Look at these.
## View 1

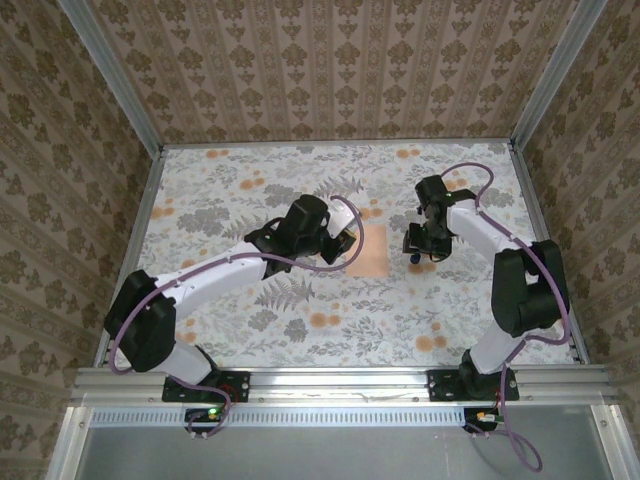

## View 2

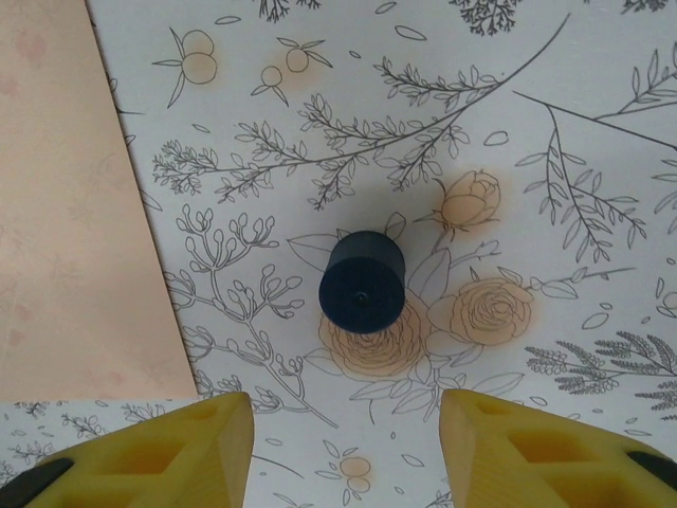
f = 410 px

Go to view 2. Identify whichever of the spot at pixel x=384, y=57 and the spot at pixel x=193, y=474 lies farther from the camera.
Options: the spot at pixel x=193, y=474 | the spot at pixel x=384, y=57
the spot at pixel x=384, y=57
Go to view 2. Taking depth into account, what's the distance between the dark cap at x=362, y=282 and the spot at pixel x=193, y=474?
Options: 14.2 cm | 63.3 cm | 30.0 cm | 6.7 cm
6.7 cm
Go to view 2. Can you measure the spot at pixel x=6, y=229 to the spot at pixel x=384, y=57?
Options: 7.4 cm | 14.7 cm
14.7 cm
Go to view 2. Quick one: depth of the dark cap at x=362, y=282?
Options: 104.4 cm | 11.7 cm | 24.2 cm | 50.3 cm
11.7 cm
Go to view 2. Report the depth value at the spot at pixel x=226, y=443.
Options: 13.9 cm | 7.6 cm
7.6 cm
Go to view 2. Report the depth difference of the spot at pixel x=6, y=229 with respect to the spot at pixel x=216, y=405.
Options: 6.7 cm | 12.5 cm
6.7 cm
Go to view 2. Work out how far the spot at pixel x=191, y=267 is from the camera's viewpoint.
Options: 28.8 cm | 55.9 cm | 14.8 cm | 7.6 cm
14.8 cm
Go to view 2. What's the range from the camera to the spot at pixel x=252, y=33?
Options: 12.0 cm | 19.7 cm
12.0 cm
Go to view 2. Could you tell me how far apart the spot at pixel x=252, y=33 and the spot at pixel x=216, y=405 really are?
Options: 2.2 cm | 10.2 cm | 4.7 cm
10.2 cm
